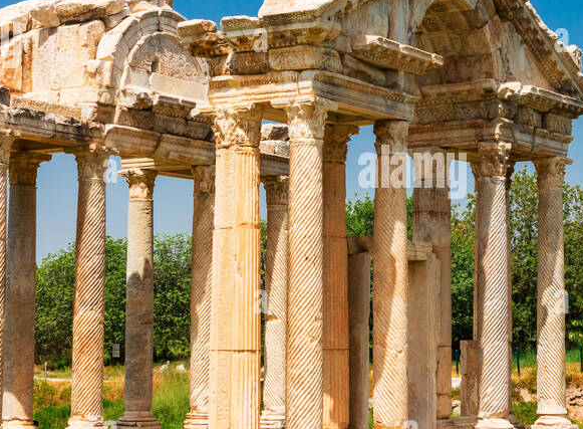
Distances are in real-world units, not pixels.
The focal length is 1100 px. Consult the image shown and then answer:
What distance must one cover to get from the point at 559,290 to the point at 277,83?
7527mm

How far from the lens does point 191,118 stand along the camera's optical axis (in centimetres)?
2073

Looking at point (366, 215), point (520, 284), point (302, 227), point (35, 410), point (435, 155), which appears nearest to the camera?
point (302, 227)

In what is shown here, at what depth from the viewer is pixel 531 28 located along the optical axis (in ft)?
60.7

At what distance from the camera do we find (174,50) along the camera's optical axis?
20479 millimetres

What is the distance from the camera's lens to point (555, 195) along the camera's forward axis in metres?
19.6

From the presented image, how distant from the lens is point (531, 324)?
1850 inches

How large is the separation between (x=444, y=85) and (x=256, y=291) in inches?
216

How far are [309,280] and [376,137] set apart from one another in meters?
2.75

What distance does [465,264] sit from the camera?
163 ft

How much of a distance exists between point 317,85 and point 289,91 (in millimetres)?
376

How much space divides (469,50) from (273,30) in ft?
16.7

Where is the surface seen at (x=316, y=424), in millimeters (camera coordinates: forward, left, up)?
(13913, -320, -2648)

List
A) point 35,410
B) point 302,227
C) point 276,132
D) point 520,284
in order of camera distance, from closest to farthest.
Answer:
point 302,227
point 276,132
point 35,410
point 520,284

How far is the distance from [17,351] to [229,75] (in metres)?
7.40

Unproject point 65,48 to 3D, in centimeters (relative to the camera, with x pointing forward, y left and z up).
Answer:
(1964, 389, 288)

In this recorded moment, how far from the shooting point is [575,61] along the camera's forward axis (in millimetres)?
19473

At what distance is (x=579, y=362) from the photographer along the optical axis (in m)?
35.6

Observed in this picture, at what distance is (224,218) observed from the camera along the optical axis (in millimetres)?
15239

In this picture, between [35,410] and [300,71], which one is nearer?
[300,71]

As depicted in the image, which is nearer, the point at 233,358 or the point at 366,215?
the point at 233,358

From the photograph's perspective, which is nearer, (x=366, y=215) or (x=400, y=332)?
(x=400, y=332)

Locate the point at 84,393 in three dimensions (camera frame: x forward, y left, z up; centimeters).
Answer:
(1916, 349, -304)
